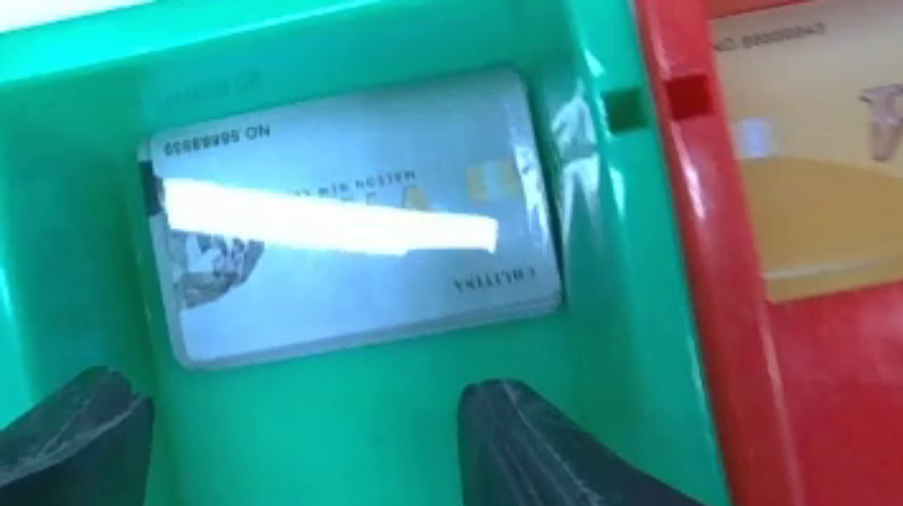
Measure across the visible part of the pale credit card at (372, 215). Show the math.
Real size ≈ 9.0 cm
Edge pixels: (153, 254), (546, 185)
Size in the image = sqrt((546 - 153)^2 + (254 - 185)^2) = 399 px
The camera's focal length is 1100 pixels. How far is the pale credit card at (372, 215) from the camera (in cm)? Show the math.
Distance = focal length * real size / size in the image = 1100 * 9.0 / 399 = 24.8 cm
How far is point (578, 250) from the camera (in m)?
0.230
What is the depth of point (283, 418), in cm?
25.9
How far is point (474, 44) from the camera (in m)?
0.221
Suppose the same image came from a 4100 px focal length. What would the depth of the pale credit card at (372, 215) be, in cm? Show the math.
Distance = focal length * real size / size in the image = 4100 * 9.0 / 399 = 92.5 cm
